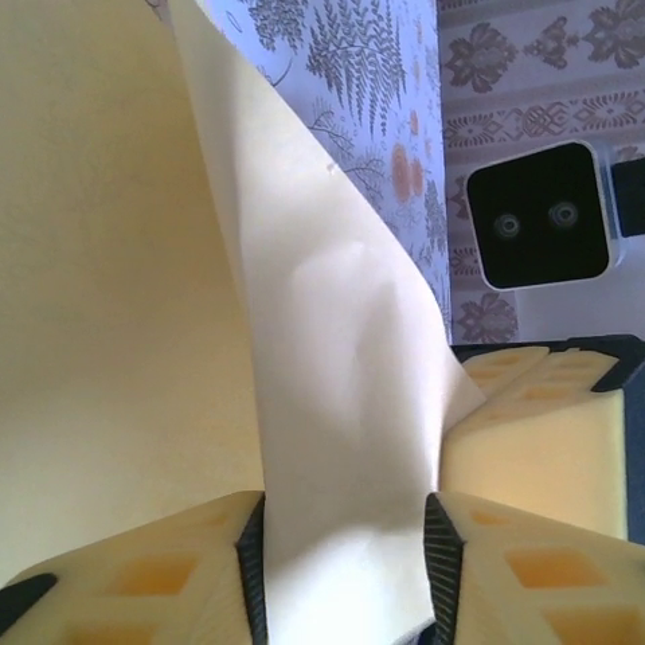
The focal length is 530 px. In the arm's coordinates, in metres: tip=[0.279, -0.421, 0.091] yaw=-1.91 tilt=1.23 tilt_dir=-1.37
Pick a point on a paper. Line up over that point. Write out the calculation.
Paper: at (83, 399)
Where the gripper would land: (353, 514)
Offset right in the image ≈ 0.005 m, ignoring height (the point only appears left of the landing spot because of the viewpoint)
Offset up in the image ≈ 0.019 m
Image right, in the arm's axes = (cos(yaw), sin(yaw)) = (cos(-1.91), sin(-1.91)) = (-0.333, -0.943)
Image up, in the arm's axes = (-sin(yaw), cos(yaw)) = (0.943, -0.333)
Move = offset right × image right + offset up × image up = 0.005 × (-0.333, -0.943) + 0.019 × (0.943, -0.333) = (0.016, -0.011) m
Goal = tip + move = (0.279, -0.421) + (0.016, -0.011) = (0.295, -0.432) m
Distance to move = √(0.016² + (-0.011)²) = 0.019 m
Already lined up (within 0.02 m)? 0.019 < 0.02, so yes
